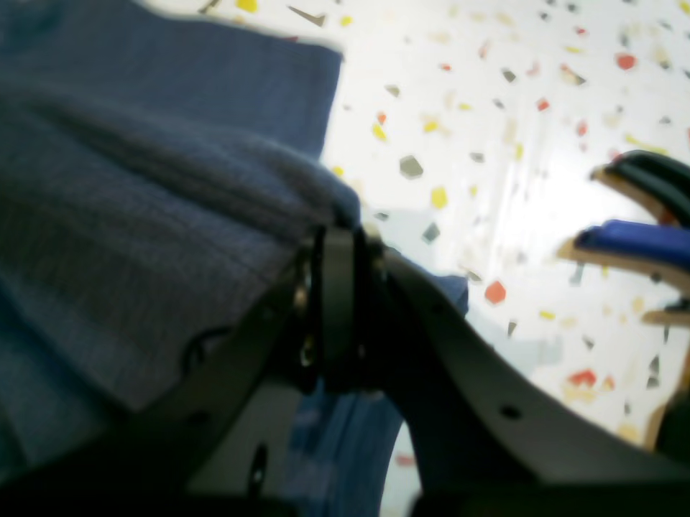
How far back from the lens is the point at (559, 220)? 9.1 in
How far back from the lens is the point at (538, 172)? 9.2 in
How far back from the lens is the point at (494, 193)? 9.0 in
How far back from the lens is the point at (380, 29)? 9.4 in
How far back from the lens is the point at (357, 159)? 8.9 in
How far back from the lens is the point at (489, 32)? 9.7 in
